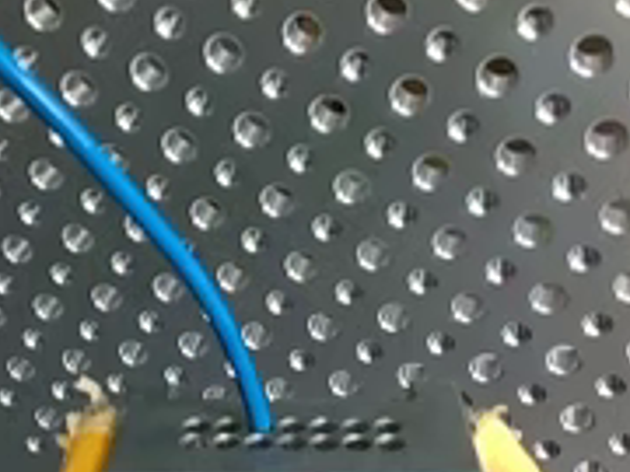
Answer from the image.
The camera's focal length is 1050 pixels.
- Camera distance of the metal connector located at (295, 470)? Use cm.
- 11.1 cm
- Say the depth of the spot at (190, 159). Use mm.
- 268 mm
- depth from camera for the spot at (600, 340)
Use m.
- 0.271 m
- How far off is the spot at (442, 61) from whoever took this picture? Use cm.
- 24.1 cm
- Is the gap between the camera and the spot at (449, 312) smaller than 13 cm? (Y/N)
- N
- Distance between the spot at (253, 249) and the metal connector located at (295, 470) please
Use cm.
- 16.9 cm
